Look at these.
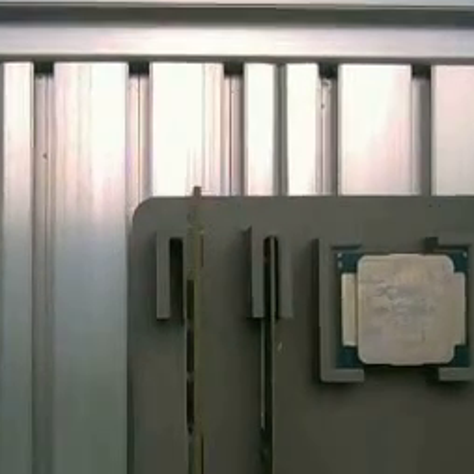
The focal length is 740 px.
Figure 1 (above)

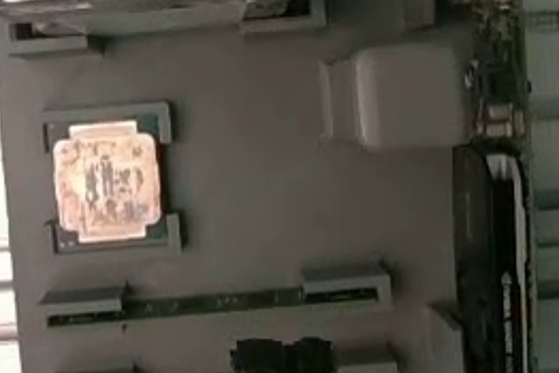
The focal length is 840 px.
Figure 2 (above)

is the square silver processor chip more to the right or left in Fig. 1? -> right
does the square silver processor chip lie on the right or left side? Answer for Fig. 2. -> left
